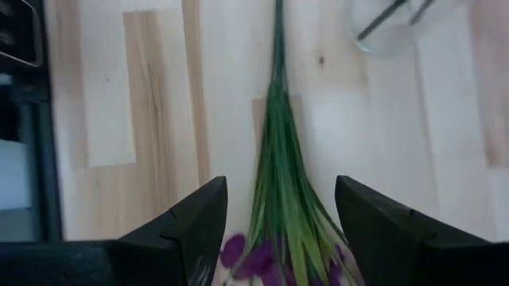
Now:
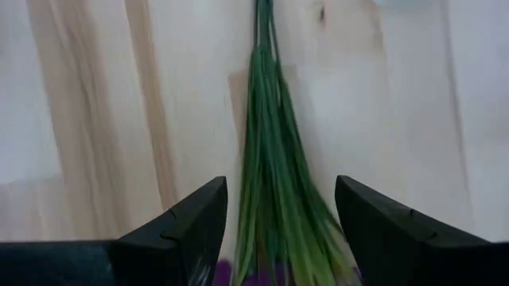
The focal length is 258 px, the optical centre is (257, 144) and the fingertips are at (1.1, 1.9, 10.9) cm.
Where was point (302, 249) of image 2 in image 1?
[296, 225]
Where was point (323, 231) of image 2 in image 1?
[312, 213]
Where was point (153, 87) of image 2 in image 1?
[200, 109]
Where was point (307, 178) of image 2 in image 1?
[303, 174]
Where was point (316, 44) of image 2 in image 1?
[317, 80]
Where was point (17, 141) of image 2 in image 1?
[109, 139]
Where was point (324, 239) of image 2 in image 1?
[313, 219]
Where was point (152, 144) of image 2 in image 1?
[196, 147]
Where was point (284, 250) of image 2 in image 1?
[282, 225]
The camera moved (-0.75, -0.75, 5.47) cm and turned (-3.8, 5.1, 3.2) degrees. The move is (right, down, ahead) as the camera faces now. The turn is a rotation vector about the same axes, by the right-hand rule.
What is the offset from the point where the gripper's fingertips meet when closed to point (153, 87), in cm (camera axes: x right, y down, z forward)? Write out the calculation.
Match in image 1: (200, 109)
Lens distortion: small
Corrected for the turn = (200, 109) rotated by (3.8, -5.1, -3.2) degrees = (172, 94)
Parallax in x = 172 − 153 = 19 px
Pixels from centre = 172 − 257 = -85 px
Depth = (focal length × move right − pixels from centre × move ahead) ÷ parallax = (258 × (-0.75) − (-85) × 5.47) ÷ 19 = (-193.5 − (-464.95)) ÷ 19 = 271.45 ÷ 19 = 14.3 cm
Right of the camera = (x − centre x) × depth ÷ focal length = (153 − 257) × 14.3 ÷ 258 = -5.8 cm
Down from the camera = (y − centre y) × depth ÷ focal length = (87 − 144) × 14.3 ÷ 258 = -3.2 cm
Offset = (right, down, depth) − fingertips = (-5.8, -3.2, 14.3) − (1.1, 1.9, 10.9) = (-6.9, -5.1, 3.4) cm
Is that point where the fingertips would close? no
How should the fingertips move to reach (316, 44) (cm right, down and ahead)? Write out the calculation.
Match in image 1: (317, 80)
Lens distortion: small
Corrected for the turn = (317, 80) rotated by (3.8, -5.1, -3.2) degrees = (290, 60)
Parallax in x = 290 − 316 = -26 px
Pixels from centre = 290 − 257 = 33 px
Depth = (focal length × move right − pixels from centre × move ahead) ÷ parallax = (258 × (-0.75) − 33 × 5.47) ÷ (-26) = (-193.5 − 180.51) ÷ (-26) = -374.01 ÷ (-26) = 14.4 cm
Right of the camera = (x − centre x) × depth ÷ focal length = (316 − 257) × 14.4 ÷ 258 = 3.3 cm
Down from the camera = (y − centre y) × depth ÷ focal length = (44 − 144) × 14.4 ÷ 258 = -5.6 cm
Offset = (right, down, depth) − fingertips = (3.3, -5.6, 14.4) − (1.1, 1.9, 10.9) = (2.2, -7.5, 3.5) cm
Is that point where the fingertips would close? no
